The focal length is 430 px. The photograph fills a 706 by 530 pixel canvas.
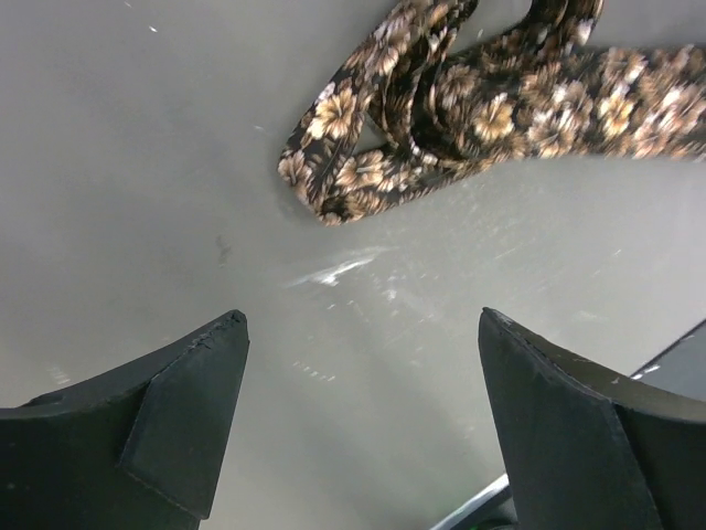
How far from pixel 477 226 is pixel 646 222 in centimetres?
14.1

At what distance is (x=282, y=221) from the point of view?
9.89 inches

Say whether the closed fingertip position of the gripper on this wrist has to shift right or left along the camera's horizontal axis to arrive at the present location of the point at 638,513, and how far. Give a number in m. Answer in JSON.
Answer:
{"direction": "right", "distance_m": 0.042}

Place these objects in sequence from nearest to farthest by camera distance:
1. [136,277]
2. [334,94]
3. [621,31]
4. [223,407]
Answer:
[223,407] < [334,94] < [136,277] < [621,31]

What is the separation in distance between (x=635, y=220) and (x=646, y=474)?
30.8 cm

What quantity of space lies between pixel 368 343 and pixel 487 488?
0.535 feet

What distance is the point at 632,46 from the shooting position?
0.930 feet

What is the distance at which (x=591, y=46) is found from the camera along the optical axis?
275 mm

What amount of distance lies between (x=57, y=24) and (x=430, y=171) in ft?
0.67

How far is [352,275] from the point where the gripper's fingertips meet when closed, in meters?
0.12

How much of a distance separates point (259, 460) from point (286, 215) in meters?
0.16

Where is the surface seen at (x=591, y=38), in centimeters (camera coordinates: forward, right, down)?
(27.5, 15.1, -14.7)

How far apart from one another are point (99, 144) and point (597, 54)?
0.958 feet

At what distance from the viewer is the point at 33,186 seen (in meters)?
0.22

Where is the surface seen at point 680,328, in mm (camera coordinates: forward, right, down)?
(348, 263, 51)

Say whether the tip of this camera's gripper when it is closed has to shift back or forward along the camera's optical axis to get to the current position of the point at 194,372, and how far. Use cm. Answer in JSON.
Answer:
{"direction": "back", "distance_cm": 4.5}

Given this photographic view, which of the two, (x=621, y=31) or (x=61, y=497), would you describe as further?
(x=621, y=31)

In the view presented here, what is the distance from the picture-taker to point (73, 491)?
0.209 ft

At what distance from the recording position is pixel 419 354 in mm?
293

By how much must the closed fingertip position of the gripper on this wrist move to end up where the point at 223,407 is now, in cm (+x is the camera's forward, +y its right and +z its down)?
(-2.5, -4.0, 2.2)

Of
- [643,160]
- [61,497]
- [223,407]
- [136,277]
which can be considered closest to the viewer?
[61,497]

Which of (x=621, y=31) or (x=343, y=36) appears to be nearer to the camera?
(x=343, y=36)

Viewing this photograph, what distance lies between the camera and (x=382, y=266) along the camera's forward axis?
0.27 m

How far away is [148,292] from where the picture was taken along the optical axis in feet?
0.79

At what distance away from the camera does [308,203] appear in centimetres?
22.9

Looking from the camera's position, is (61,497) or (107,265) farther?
(107,265)

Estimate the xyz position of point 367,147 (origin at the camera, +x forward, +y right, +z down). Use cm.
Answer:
(25.2, 0.5, -6.9)
